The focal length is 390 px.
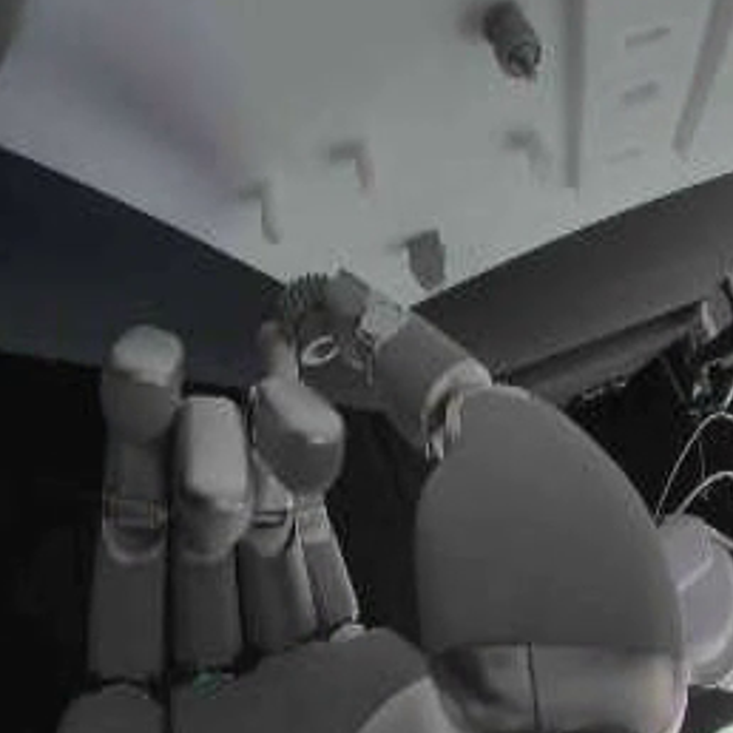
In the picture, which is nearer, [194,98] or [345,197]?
[194,98]

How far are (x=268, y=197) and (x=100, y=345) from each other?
0.546ft

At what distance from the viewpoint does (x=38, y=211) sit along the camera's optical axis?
11.2 cm

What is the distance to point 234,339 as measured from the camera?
0.901 feet

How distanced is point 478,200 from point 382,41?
0.334 ft

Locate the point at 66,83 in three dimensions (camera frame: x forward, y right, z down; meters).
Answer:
(0.077, -0.082, -0.065)

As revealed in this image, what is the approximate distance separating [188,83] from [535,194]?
0.563ft

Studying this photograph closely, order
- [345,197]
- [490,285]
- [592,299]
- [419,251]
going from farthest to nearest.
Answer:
[592,299] → [490,285] → [419,251] → [345,197]

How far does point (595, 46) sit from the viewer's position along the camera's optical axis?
0.10 metres

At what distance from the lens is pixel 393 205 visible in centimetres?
17.7

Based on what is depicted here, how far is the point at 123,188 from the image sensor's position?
0.388ft

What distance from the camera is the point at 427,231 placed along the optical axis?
203mm

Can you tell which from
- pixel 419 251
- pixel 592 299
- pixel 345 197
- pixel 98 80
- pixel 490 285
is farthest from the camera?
pixel 592 299

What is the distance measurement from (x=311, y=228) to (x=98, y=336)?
0.15 meters

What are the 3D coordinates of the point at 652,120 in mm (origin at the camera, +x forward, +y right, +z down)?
(138, 132, -95)

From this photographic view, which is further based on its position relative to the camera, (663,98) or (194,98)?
(663,98)

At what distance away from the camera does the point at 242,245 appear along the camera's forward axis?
173mm

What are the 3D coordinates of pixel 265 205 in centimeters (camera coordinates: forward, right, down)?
(13.5, -3.7, -4.8)

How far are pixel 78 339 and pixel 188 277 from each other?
91 mm

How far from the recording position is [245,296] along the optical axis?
0.23m

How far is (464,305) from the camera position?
0.33m

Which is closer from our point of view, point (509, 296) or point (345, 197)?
point (345, 197)

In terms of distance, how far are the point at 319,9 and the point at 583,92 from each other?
10.1 centimetres
